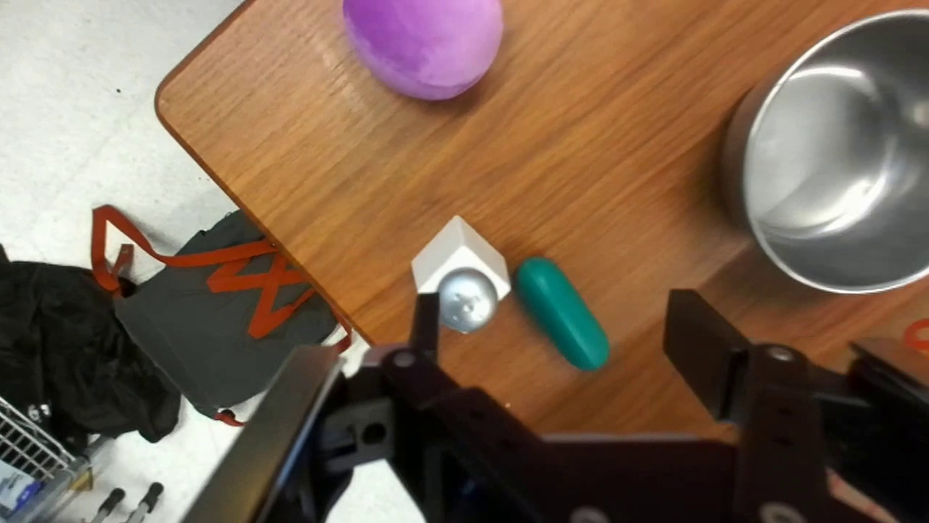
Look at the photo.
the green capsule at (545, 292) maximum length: 67 mm.
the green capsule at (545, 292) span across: 25 mm.
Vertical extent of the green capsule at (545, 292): 24 mm.
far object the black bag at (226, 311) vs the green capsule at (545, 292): The black bag.
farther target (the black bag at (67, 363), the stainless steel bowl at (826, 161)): The black bag.
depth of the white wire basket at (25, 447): 975 mm.
